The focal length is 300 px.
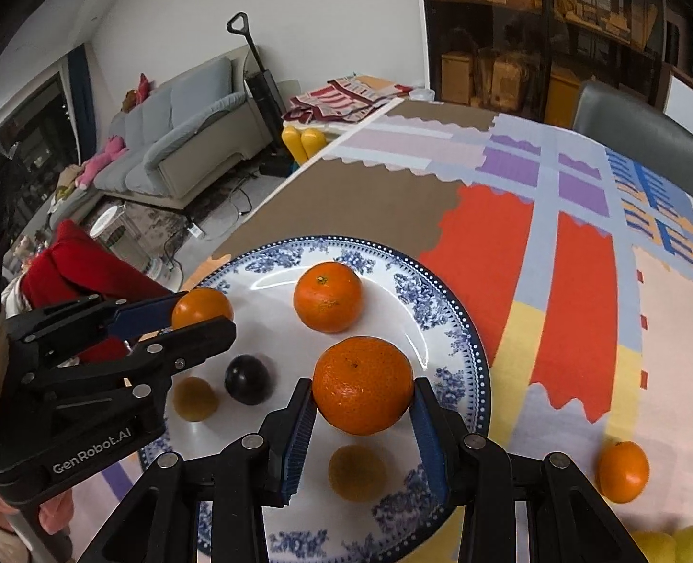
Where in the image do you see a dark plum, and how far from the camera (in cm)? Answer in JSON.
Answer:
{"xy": [247, 379], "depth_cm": 14.3}

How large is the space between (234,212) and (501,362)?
5.717ft

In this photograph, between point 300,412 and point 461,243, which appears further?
point 461,243

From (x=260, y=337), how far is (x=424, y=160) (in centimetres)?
24.4

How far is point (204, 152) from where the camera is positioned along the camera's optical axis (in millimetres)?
1482

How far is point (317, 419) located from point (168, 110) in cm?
274.5

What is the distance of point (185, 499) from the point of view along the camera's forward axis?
53 millimetres

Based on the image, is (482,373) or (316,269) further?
(316,269)

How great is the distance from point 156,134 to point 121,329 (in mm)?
2898

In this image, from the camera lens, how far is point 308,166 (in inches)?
12.60

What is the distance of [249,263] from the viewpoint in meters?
0.217

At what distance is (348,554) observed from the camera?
0.088 meters

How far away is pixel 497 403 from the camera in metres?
0.134

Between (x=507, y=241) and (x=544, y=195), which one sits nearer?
(x=507, y=241)

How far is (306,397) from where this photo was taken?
10.2 cm

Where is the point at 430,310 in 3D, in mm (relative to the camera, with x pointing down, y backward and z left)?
(17, -165, -48)

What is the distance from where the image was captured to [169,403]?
0.513 ft

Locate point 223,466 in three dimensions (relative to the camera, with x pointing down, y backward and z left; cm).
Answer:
(4.8, -6.2, 3.4)

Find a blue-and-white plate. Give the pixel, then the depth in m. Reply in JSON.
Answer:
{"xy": [459, 322], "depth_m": 0.155}
